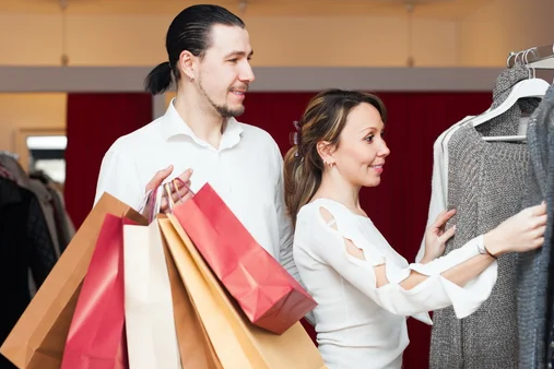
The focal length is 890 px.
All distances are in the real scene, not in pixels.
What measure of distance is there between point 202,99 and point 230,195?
0.85ft

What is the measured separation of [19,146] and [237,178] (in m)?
5.34

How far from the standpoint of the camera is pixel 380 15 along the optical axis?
7411 millimetres

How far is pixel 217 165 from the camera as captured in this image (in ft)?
7.67

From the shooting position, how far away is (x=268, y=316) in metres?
1.65

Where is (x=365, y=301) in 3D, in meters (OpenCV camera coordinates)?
(0.21, 0.28, 2.10)

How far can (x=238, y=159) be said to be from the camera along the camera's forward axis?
2.38 meters

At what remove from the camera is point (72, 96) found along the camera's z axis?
5.61 metres

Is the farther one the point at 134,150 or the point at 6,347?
the point at 134,150

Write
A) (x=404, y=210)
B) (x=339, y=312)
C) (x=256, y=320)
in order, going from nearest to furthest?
1. (x=256, y=320)
2. (x=339, y=312)
3. (x=404, y=210)

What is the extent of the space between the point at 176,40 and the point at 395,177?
3217 millimetres

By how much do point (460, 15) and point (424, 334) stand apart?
3.09m

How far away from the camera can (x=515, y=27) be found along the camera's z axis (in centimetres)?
634

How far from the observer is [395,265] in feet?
6.45

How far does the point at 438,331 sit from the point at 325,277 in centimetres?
36

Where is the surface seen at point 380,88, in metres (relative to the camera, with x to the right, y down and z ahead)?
(0.65, -0.60, 5.59)

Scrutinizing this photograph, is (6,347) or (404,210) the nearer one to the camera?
(6,347)

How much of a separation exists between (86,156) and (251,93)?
1.19 metres

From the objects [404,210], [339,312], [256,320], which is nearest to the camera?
[256,320]

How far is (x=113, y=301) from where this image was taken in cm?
170

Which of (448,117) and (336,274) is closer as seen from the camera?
(336,274)

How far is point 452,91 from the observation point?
5.70 metres

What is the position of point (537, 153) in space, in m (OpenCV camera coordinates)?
(0.48, -0.06, 1.66)
